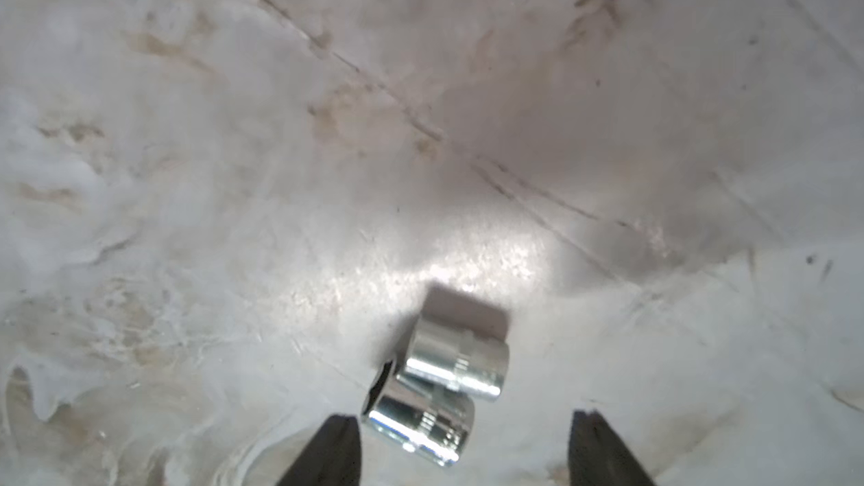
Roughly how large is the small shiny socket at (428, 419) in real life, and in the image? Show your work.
Real size ≈ 2.7 cm
Edge pixels: (369, 390), (467, 438)
Size in pixels = √((467 - 369)² + (438 - 390)²) = 109 px
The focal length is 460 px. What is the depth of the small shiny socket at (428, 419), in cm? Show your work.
Depth = focal length × real size / size in pixels = 460 × 2.7 / 109 = 11.4 cm
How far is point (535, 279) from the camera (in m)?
0.115
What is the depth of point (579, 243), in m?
0.110
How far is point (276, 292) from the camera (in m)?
0.123
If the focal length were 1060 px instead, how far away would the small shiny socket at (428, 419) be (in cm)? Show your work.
Depth = focal length × real size / size in pixels = 1060 × 2.7 / 109 = 26.3 cm
